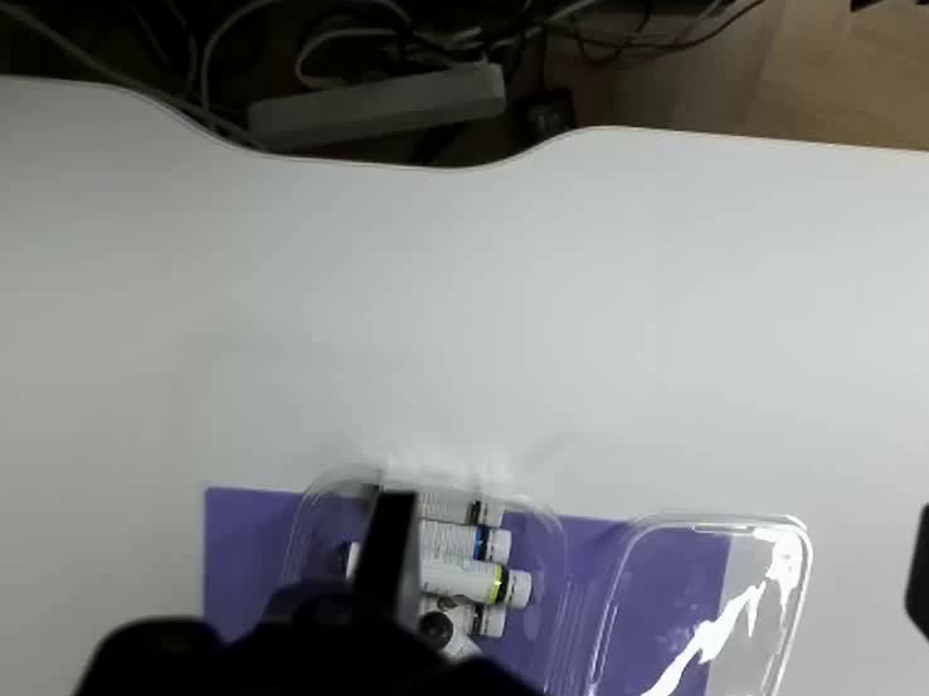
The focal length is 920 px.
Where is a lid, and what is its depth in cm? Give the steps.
Location: (703, 590)
Edges: (596, 624), (793, 629)
Size in pixels = sqrt((793 - 596)**2 + (629 - 624)**2) = 197 px
Physical size ~ 13.0 cm
Distance = focal length * physical size / size in pixels = 920 * 13.0 / 197 = 60.7 cm
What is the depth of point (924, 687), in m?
0.623
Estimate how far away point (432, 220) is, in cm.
52.2
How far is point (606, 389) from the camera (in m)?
0.553
